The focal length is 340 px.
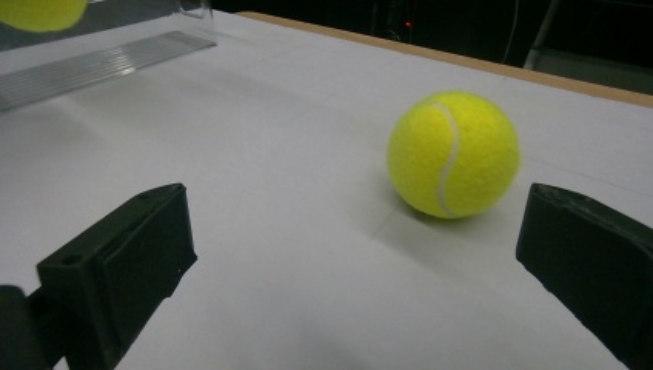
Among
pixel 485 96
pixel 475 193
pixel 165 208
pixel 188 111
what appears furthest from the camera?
pixel 485 96

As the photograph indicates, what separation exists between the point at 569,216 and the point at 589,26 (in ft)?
4.868

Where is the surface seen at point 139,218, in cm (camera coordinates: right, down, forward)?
(-3.9, 0.7, 6.9)

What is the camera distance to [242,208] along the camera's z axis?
7.62 inches

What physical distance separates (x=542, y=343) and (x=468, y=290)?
0.108 ft

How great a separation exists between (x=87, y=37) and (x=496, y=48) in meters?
1.487

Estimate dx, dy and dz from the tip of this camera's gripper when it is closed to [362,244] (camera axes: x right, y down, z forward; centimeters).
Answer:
(1.0, 2.2, 6.2)

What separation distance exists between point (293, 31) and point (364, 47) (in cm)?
11.5

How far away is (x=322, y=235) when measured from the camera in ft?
0.586

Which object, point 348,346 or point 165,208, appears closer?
point 165,208

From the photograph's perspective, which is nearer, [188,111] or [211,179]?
[211,179]

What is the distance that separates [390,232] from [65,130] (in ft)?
0.848

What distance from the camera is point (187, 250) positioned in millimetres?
86

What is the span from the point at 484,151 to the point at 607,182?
0.131 meters

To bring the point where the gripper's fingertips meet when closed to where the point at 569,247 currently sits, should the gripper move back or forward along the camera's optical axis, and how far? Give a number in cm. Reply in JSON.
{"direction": "back", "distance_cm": 3.7}

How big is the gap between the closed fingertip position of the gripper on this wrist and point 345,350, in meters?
0.060

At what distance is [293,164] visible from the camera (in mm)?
227

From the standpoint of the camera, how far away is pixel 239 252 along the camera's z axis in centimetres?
16.9

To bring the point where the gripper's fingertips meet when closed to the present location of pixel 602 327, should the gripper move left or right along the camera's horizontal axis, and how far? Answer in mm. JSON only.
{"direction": "right", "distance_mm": 49}

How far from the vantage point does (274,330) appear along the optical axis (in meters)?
0.138

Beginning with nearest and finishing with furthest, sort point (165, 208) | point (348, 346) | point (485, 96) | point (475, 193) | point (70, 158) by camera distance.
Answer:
1. point (165, 208)
2. point (348, 346)
3. point (475, 193)
4. point (70, 158)
5. point (485, 96)

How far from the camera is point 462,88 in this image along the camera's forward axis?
32.5 centimetres

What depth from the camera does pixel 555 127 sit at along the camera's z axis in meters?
0.269

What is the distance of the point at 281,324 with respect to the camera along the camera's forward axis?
0.140m

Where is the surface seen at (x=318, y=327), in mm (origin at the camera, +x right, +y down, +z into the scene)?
(-3, 59, 139)

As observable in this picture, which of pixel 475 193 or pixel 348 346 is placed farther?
pixel 475 193

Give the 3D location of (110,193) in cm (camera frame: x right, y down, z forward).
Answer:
(-13.1, 0.5, 20.2)
